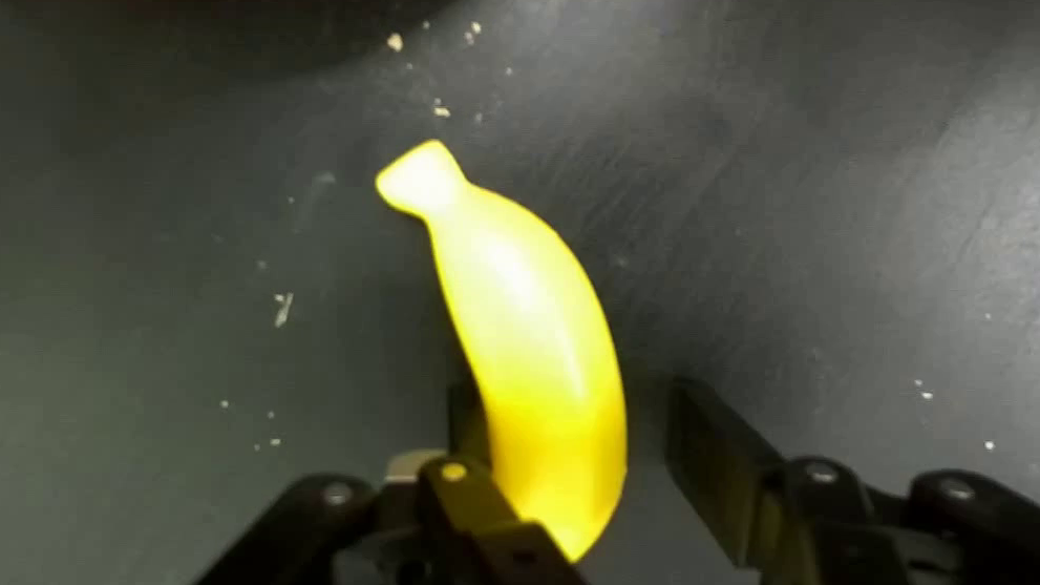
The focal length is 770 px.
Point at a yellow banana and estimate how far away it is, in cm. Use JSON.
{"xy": [539, 327], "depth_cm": 14.6}
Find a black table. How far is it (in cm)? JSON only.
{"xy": [73, 389], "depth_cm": 19.3}
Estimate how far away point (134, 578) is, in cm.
20.8
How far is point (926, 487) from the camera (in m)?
0.118
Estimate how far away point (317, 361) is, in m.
0.183
